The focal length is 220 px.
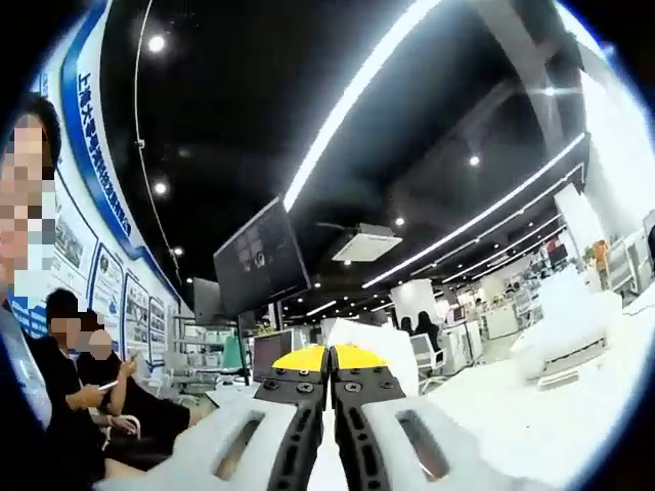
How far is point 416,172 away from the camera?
8.529ft

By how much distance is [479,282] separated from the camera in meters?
5.117

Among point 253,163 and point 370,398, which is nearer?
point 370,398

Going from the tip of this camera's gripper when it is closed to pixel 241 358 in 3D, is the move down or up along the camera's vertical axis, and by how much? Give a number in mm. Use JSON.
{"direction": "down", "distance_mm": 745}

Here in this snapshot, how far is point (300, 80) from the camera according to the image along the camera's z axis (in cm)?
145.5

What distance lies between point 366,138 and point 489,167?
213.2 cm

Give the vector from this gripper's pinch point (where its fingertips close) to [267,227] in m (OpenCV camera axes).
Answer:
(-0.243, -0.135, 0.668)

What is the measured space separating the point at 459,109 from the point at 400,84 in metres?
0.824

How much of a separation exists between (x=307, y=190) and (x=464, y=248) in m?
4.260

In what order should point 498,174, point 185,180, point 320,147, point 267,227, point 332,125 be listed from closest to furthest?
point 267,227 → point 332,125 → point 320,147 → point 185,180 → point 498,174

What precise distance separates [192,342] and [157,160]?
3.740 meters

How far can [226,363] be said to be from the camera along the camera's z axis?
4.006ft

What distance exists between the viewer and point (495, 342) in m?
3.341

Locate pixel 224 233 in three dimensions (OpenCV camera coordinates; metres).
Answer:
(-1.668, -0.236, 3.180)

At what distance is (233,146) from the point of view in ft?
6.380

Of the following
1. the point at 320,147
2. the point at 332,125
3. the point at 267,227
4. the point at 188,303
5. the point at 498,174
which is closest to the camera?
the point at 267,227

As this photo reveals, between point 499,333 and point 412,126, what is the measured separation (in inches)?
186.00

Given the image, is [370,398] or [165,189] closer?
[370,398]

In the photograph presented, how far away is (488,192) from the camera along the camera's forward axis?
300.1 centimetres

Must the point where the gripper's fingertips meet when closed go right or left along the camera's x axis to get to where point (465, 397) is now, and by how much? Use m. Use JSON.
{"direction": "right", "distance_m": 0.463}

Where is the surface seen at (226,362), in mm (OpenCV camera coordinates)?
(-707, 794, 1225)

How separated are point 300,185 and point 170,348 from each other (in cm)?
412.6

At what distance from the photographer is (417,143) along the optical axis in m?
2.198

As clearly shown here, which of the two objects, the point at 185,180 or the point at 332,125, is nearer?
the point at 332,125

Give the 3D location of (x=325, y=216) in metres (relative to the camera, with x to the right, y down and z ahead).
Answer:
(-0.038, -0.478, 3.190)

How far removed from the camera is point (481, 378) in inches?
23.29

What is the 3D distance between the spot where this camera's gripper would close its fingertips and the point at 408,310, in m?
5.753
